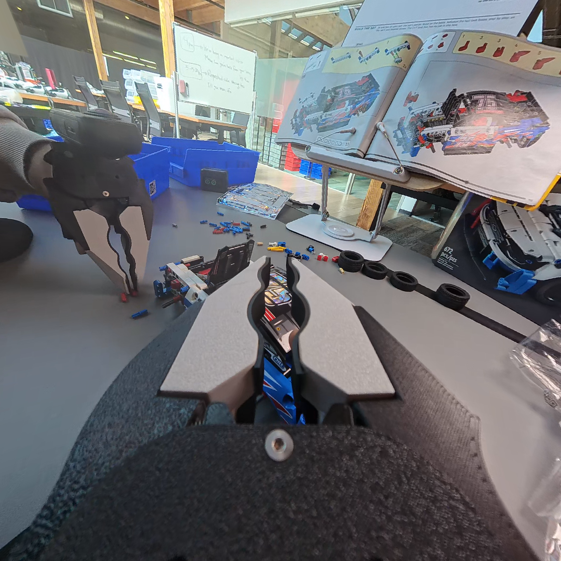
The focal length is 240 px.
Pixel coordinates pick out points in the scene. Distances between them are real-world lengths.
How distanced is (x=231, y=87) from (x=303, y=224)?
10.184 feet

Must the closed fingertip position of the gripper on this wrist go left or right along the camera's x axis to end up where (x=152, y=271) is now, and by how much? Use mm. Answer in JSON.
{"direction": "left", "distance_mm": 182}

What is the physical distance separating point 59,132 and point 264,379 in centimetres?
29.0

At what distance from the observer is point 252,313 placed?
9.3 cm

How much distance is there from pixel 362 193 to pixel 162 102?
140.78 inches

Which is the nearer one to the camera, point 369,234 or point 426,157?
point 426,157

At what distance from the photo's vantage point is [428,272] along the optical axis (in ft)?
1.53

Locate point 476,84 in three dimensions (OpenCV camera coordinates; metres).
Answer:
(0.280, -0.281, 0.337)

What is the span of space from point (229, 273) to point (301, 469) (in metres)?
0.23

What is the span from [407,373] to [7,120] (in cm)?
42.0

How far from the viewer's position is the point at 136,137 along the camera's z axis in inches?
7.86

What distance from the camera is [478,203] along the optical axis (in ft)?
1.36

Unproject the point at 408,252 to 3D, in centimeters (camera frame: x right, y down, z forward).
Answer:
(29.0, -6.5, 53.5)

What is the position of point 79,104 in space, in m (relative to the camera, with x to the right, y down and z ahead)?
(-1.783, -1.565, 2.093)

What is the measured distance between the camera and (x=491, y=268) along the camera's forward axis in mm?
408

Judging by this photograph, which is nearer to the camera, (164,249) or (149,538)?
(149,538)

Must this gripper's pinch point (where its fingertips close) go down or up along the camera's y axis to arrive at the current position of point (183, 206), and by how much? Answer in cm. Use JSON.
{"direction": "up", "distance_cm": 16.5}

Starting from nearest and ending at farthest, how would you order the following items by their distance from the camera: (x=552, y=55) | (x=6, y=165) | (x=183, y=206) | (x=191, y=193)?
1. (x=6, y=165)
2. (x=552, y=55)
3. (x=183, y=206)
4. (x=191, y=193)

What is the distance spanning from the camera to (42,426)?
0.546ft

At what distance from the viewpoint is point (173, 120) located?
330.5 cm

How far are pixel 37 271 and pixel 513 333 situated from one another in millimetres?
651

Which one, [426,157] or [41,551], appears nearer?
[41,551]

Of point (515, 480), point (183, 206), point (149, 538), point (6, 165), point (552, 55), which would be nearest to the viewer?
point (149, 538)

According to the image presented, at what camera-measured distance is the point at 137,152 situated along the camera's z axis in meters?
0.21

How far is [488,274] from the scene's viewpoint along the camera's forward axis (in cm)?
41.3

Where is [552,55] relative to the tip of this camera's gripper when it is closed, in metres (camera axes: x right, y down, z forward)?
(0.361, -0.285, 0.160)

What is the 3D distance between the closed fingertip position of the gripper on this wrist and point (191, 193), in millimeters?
605
